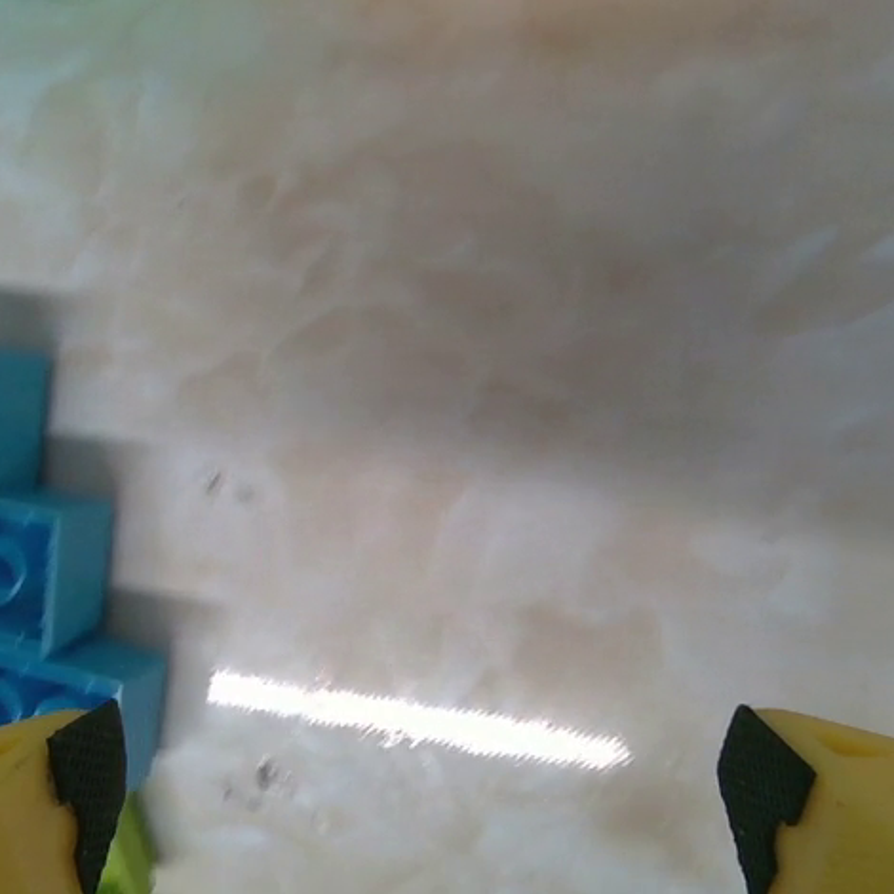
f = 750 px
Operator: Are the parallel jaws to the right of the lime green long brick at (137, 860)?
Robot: yep
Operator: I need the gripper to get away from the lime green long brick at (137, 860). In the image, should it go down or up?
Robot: up
